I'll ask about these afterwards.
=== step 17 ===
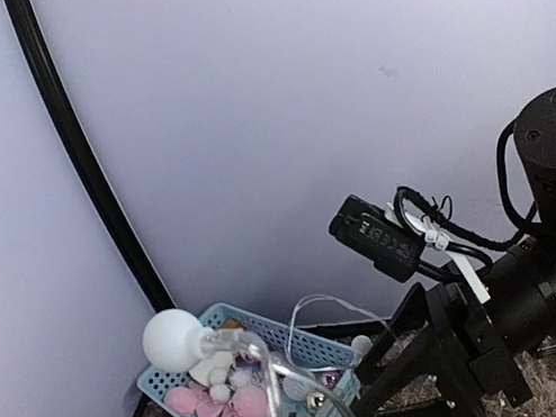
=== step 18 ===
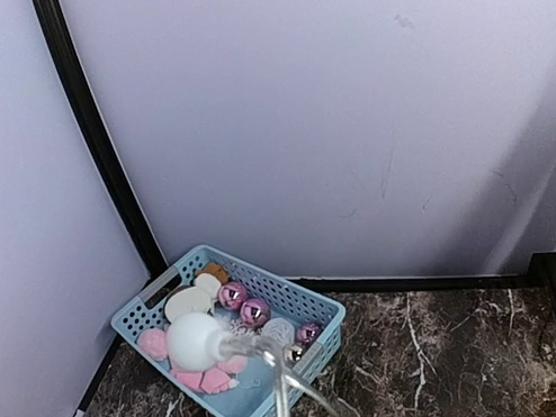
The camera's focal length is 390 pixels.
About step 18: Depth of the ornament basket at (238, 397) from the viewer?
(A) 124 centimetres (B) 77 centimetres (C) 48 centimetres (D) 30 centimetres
(C)
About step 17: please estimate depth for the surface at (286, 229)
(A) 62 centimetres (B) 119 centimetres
(A)
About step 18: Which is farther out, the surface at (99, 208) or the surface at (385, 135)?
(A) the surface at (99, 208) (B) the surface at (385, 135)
(A)
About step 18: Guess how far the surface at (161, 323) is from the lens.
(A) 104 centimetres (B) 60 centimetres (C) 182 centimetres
(B)
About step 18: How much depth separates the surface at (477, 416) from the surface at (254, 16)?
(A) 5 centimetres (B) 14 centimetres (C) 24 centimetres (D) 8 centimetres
(D)
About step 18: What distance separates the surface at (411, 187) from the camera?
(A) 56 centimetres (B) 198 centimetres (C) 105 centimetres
(A)
